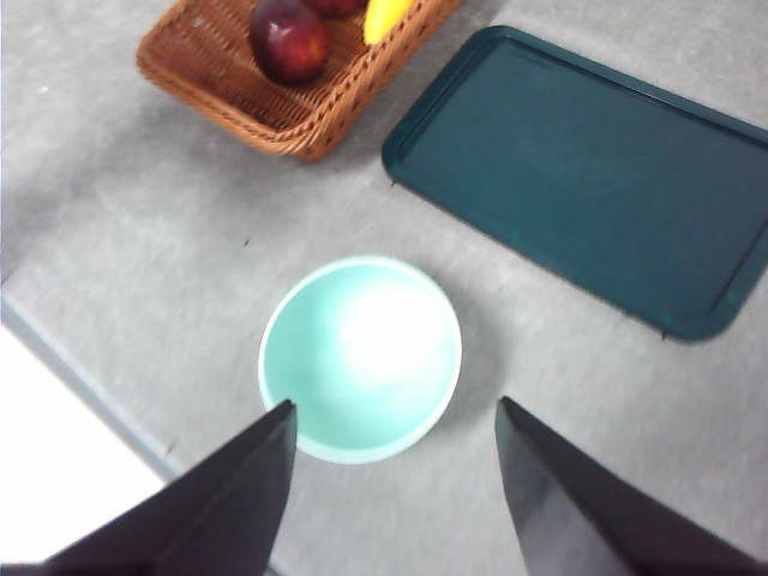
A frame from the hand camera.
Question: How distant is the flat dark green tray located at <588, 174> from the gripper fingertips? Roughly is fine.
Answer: approx. 313 mm

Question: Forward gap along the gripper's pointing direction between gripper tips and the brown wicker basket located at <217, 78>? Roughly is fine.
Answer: approx. 408 mm

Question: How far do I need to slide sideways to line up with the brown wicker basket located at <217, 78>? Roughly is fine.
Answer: 154 mm left

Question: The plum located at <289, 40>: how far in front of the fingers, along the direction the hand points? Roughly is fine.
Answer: approx. 355 mm

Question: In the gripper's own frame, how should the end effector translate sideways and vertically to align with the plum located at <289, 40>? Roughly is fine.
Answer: 80 mm left, 98 mm up

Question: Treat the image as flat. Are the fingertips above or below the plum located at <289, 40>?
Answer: below

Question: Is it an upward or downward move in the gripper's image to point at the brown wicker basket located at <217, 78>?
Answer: up

